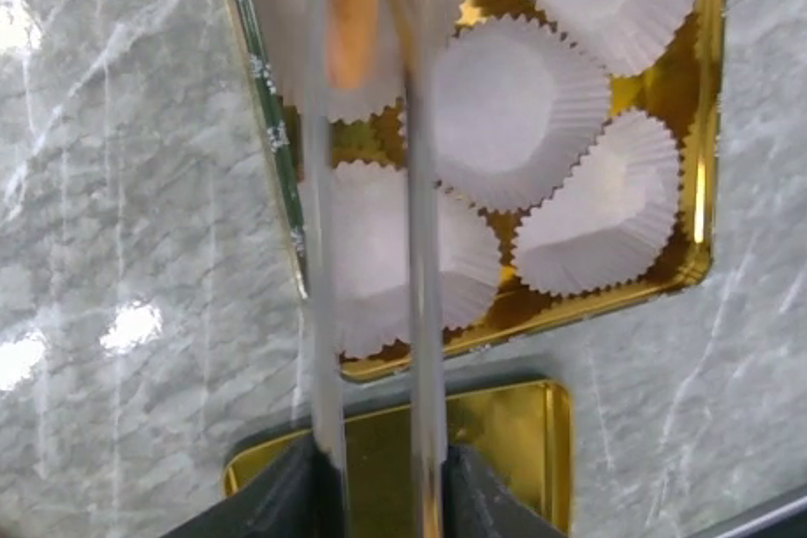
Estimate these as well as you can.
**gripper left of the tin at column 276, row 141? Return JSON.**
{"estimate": false}

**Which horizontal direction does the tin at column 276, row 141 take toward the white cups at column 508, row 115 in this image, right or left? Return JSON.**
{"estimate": "right"}

